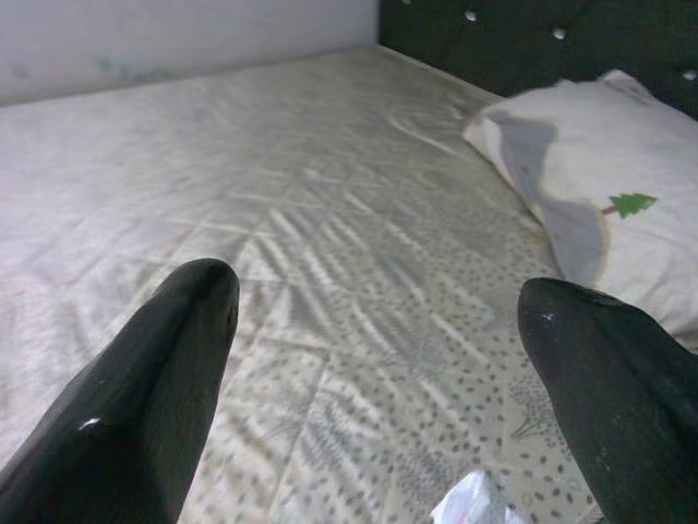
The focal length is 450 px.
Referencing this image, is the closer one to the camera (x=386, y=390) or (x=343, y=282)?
(x=386, y=390)

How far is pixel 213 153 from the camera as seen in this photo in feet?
2.911

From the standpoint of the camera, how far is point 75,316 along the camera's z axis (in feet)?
1.848

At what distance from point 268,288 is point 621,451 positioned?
555 mm

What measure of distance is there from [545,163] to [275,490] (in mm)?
581

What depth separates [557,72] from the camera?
0.999 metres

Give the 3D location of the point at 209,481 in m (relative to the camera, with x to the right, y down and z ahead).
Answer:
(-0.134, 0.202, 0.410)

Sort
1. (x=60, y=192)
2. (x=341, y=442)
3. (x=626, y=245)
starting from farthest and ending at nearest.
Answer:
(x=60, y=192) → (x=626, y=245) → (x=341, y=442)

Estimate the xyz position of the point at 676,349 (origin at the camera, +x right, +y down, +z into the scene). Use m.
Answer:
(0.049, 0.013, 0.068)

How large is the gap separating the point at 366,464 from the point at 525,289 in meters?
0.369

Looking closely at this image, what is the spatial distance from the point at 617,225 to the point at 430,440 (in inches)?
13.77

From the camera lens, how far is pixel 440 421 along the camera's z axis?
1.501 feet

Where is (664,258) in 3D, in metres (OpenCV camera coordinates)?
(0.350, -0.006, 0.501)

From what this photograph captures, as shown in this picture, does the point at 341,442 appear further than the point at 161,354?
Yes

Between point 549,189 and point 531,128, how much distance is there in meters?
0.144

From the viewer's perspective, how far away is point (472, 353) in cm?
52.4

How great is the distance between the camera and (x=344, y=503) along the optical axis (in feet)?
1.303

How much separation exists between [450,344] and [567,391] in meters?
0.463

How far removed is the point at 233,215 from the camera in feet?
2.386

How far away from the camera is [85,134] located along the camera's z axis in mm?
940

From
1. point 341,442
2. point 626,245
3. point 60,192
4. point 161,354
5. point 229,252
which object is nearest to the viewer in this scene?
point 161,354

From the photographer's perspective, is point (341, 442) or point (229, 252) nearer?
point (341, 442)

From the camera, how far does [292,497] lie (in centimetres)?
40.1
